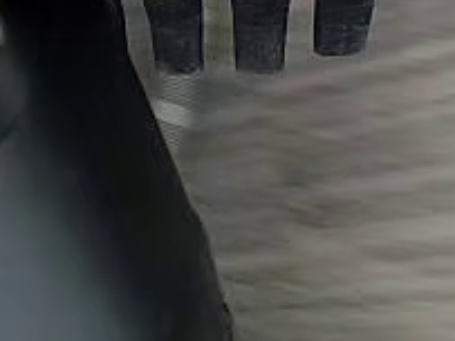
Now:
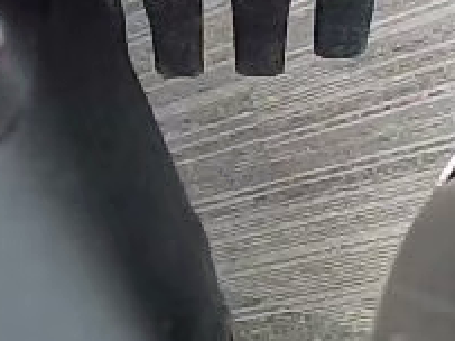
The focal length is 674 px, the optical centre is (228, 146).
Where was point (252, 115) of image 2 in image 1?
[303, 278]
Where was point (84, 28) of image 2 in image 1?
on the gripper
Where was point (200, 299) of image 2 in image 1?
on the gripper
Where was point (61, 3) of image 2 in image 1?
on the gripper
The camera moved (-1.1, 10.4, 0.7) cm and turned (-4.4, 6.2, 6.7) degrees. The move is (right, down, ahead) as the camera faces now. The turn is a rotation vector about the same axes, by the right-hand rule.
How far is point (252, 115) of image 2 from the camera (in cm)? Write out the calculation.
Match in image 1: (303, 278)
Lens distortion: small
Without the rotation = (303, 278) rotated by (4.4, -6.2, -6.7) degrees = (241, 219)
Parallax in y = 219 - 115 = 104 px
Pixels from centre = 219 - 146 = 73 px
Depth = (focal length × move down - pixels from centre × move ahead) / parallax = (674 × 10.4 - 73 × 0.7) / 104 = (7009.6 - 51.1) / 104 = 6958.5 / 104 = 66.9 cm
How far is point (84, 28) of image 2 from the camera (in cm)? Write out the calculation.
Match in image 1: it moves with the camera, so can't triangulate
Estimated depth ≈ 6.5 cm
